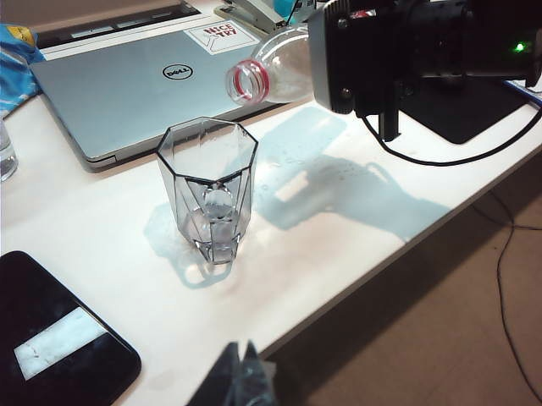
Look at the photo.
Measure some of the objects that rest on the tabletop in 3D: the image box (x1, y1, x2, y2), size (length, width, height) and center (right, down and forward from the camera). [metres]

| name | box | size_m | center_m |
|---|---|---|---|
| clear drinking glass | [157, 118, 257, 264] | [0.083, 0.082, 0.103] | [-0.053, -0.008, 0.343] |

